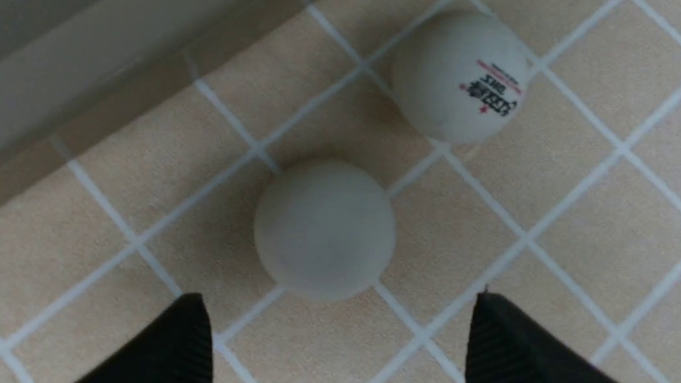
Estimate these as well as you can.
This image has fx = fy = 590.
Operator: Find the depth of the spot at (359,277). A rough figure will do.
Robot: 16 centimeters
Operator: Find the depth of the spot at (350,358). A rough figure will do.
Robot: 18 centimeters
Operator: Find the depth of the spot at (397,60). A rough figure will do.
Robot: 19 centimeters
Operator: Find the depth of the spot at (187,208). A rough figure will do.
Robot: 19 centimeters
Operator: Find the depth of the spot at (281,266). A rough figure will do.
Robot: 16 centimeters
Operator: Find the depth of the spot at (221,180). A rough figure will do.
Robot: 19 centimeters
